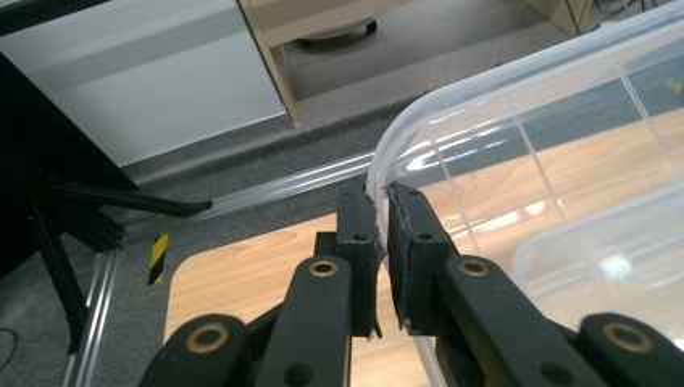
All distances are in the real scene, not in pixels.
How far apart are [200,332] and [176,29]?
3.881 ft

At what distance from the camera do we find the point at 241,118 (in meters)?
1.291

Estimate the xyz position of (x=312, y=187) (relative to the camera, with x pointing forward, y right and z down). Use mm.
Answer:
(1182, -97, -14)

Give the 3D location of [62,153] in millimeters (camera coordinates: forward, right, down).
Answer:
(1019, -821, -112)

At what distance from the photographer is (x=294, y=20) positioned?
1.101 metres

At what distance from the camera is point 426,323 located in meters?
0.084

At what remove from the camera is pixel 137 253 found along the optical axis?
116.0 centimetres

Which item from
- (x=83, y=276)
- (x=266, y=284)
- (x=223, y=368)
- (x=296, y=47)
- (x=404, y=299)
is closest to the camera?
(x=223, y=368)

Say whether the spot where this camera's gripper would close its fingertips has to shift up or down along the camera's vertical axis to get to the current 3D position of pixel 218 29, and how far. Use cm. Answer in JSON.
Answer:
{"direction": "up", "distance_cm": 49.6}

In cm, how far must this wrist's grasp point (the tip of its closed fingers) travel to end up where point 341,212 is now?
2.0

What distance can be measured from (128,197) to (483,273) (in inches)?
49.17

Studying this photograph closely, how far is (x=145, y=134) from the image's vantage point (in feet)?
4.126

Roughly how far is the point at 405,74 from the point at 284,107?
507 mm

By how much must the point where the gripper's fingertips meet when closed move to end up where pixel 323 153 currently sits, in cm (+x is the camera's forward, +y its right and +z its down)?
(114.6, -7.3, -14.3)

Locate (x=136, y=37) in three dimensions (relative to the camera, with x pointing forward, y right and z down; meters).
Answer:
(1.016, -0.600, -0.452)

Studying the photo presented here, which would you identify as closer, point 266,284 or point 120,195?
point 266,284

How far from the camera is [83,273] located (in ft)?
3.795

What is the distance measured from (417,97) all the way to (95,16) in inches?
40.64

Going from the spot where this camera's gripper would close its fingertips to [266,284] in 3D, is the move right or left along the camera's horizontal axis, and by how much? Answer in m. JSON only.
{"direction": "left", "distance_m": 0.078}

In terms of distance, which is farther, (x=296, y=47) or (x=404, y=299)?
(x=296, y=47)

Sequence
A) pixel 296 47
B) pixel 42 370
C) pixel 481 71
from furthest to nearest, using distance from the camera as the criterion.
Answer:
pixel 296 47, pixel 481 71, pixel 42 370

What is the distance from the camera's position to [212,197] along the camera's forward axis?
1252 millimetres

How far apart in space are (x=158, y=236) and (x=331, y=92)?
2.774 ft

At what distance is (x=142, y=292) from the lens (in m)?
1.061

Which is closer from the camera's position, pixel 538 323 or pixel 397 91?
pixel 538 323

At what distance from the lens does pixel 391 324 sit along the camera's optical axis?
0.272 meters

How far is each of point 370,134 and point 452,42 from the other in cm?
59.4
